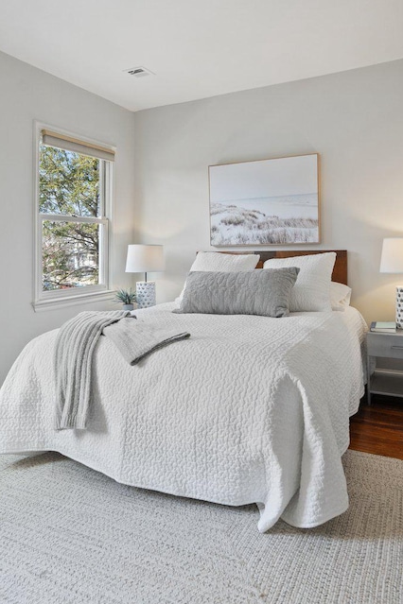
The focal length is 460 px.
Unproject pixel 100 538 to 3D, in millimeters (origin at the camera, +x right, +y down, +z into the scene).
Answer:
(-382, 889, 1790)

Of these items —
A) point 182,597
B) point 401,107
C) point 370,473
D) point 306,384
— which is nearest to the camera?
point 182,597

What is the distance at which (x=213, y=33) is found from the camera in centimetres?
294

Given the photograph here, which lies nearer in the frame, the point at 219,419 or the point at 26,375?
the point at 219,419

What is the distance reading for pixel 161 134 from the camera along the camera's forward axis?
178 inches

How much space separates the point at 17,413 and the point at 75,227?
2.13 meters

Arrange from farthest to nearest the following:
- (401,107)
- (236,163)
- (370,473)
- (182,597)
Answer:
(236,163)
(401,107)
(370,473)
(182,597)

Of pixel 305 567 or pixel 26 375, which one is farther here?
pixel 26 375

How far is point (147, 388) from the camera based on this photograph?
2031 millimetres

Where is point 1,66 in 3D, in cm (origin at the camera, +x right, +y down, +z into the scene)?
(-144, -170, 317)

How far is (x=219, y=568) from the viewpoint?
162 centimetres

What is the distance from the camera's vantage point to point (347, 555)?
1.68 metres

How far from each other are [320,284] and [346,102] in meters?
1.60

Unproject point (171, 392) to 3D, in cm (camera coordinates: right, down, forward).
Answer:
(-13, 38, 197)

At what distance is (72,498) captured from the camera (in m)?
2.07

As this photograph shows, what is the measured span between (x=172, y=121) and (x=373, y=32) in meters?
2.06

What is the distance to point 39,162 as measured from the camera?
3559mm

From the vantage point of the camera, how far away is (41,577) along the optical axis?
5.19 feet

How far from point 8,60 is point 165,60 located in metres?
1.15

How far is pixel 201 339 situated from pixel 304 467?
0.73 meters

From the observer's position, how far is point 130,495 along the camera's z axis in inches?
82.4

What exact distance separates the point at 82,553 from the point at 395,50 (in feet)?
12.0

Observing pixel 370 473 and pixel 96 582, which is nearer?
pixel 96 582
